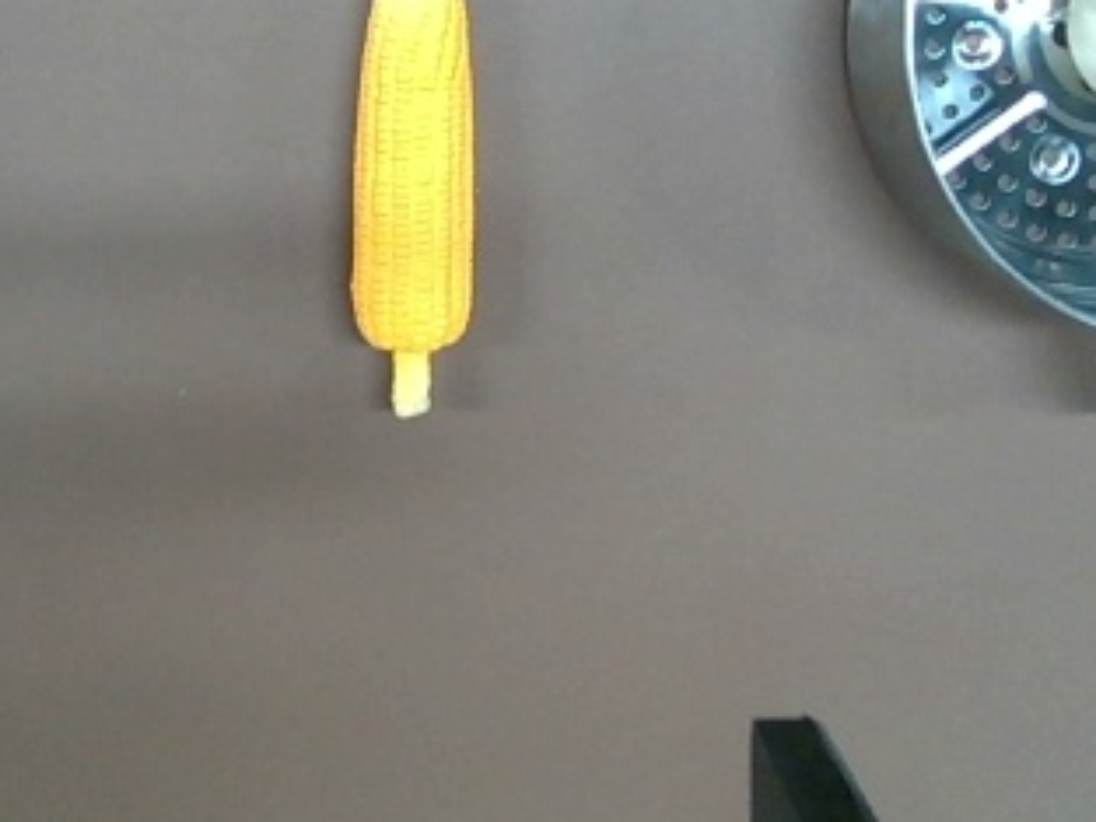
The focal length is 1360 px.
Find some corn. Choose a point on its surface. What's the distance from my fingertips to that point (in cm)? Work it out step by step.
Where the fingertips would meet: at (356, 743), depth ~ 16.4 cm
Corn: at (418, 106), depth ~ 52.4 cm
Ahead = object depth - fingertip depth = 52.4 - 16.4 = 36.0 cm
Right of the fingertips ~ 0.0 cm
Down from the fingertips ~ -11.5 cm
Total distance = sqrt(ahead**2 + right**2 + down**2) = sqrt(36.0**2 + 0.0**2 + (-11.5)**2) = 37.8 cm
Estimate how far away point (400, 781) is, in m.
0.622
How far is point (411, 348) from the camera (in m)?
0.549
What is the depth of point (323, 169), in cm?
57.7
